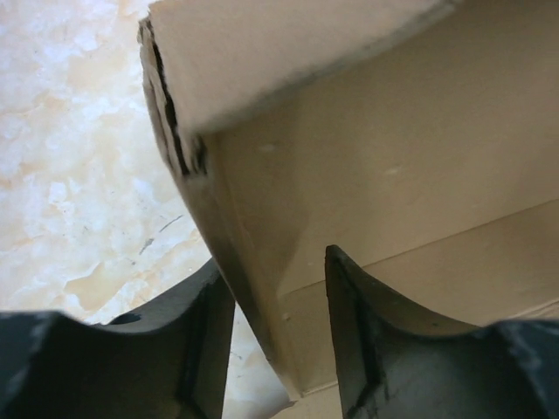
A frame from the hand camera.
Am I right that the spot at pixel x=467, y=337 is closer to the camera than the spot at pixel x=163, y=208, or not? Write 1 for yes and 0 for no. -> 1
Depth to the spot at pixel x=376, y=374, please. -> ~7.1 centimetres
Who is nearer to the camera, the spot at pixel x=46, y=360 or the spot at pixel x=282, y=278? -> The spot at pixel x=46, y=360
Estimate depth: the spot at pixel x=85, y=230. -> ~24.7 centimetres
